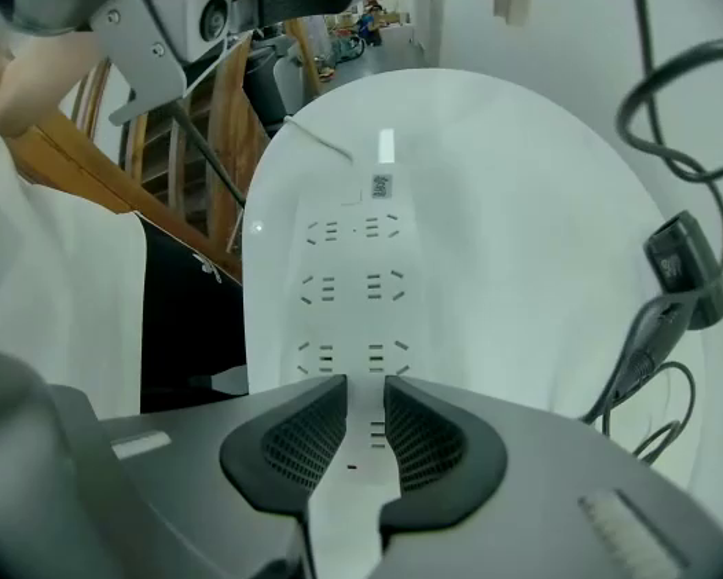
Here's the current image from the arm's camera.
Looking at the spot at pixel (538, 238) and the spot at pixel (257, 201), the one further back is the spot at pixel (257, 201).
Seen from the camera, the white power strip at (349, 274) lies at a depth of 13.6 centimeters.
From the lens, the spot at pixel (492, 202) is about 15.7 centimeters away.
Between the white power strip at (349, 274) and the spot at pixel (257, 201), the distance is 14.0 centimeters.
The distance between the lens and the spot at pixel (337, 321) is 13.0 centimeters.
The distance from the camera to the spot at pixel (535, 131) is 17.3 centimeters.
